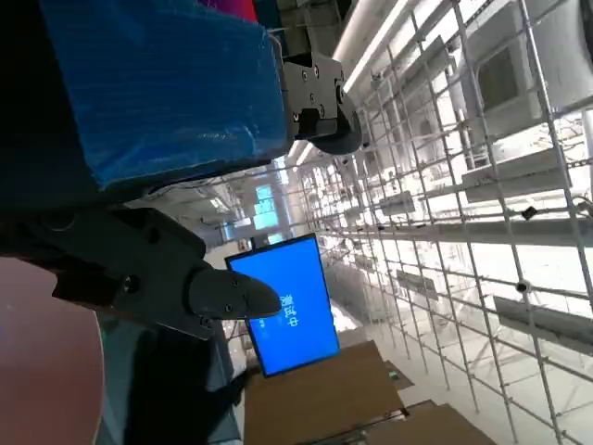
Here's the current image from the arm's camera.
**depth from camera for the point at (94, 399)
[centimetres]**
Around 32.9 centimetres.

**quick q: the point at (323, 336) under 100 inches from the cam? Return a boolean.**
True

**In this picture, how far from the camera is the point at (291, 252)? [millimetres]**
Around 1548 millimetres.

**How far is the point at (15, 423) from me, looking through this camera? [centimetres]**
Around 29.6 centimetres.

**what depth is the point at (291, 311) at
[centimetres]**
Around 157.4 centimetres.

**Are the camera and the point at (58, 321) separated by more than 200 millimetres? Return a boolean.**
True

